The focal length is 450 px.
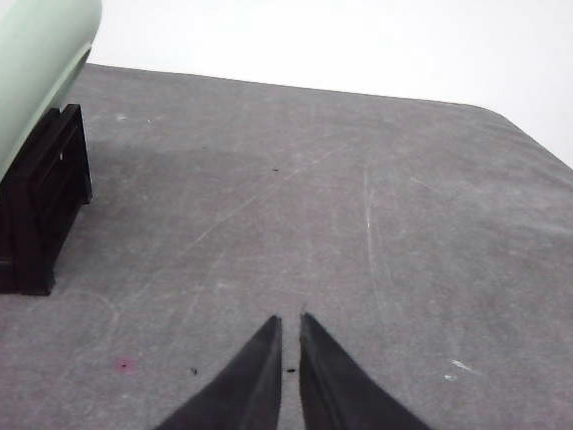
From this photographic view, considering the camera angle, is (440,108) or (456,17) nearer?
(456,17)

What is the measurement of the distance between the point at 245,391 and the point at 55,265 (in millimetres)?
257

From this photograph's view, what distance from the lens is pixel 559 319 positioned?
315 millimetres

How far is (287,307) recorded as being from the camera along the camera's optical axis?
291 millimetres

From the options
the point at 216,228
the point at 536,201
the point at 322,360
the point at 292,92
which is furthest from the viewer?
the point at 292,92

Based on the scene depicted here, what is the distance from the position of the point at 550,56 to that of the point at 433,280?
52.3cm

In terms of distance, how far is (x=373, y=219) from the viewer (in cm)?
39.6

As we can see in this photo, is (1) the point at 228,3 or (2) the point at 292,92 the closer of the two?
(1) the point at 228,3

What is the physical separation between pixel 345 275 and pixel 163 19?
0.49 m

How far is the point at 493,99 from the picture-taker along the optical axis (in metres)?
0.71

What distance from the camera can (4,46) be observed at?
0.19 metres

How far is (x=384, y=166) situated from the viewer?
49.6 cm

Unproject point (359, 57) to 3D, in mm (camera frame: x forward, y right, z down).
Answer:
(673, 108, -233)

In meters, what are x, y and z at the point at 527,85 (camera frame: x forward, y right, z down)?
(0.694, 0.369, -0.198)

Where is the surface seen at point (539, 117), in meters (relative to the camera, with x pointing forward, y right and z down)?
(0.715, 0.400, -0.154)

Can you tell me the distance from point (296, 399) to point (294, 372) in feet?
0.06

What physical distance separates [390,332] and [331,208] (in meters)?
0.15

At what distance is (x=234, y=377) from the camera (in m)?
0.09

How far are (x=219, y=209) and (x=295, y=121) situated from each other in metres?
0.24

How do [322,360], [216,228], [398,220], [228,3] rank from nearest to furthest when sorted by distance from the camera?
[322,360] → [216,228] → [398,220] → [228,3]

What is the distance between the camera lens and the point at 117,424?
0.21 meters

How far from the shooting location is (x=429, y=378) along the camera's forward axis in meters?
0.26
